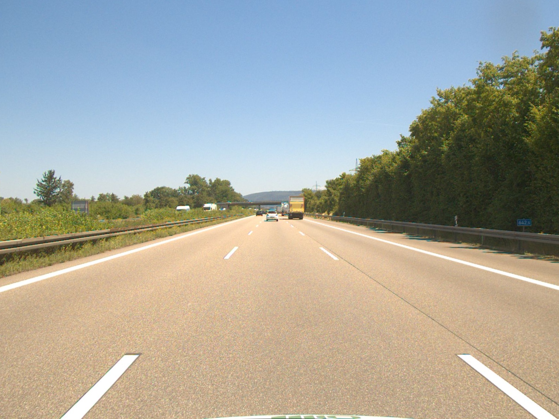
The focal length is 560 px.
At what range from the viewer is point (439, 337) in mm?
6934

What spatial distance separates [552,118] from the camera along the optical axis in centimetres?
2473

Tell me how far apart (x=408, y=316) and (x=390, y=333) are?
1.26 meters

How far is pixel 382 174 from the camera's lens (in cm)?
6013

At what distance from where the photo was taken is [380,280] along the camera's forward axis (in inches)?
491

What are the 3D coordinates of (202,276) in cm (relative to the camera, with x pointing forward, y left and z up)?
(1300, 177, -147)

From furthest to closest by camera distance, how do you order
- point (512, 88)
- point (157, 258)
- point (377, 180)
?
point (377, 180) → point (512, 88) → point (157, 258)

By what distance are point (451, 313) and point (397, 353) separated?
2.88m

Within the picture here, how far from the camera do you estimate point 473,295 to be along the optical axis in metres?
10.3

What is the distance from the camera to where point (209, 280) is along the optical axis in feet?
40.1

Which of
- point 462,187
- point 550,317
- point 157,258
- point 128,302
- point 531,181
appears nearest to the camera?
point 550,317

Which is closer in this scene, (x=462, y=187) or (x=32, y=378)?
(x=32, y=378)

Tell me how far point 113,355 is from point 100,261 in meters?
11.2

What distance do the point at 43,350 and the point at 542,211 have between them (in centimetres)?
2503

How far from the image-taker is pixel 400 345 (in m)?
6.46

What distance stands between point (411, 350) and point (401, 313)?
2.36 metres

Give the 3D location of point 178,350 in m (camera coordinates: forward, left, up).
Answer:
(6.08, 1.09, -1.44)

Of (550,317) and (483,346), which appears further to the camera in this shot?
(550,317)

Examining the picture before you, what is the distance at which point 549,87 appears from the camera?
27.3 meters

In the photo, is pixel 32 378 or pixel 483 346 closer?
pixel 32 378

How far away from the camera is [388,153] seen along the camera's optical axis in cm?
6655

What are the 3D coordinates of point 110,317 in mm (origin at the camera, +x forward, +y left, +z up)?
(8051, 2393, -1461)

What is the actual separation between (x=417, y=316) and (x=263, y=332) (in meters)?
2.50
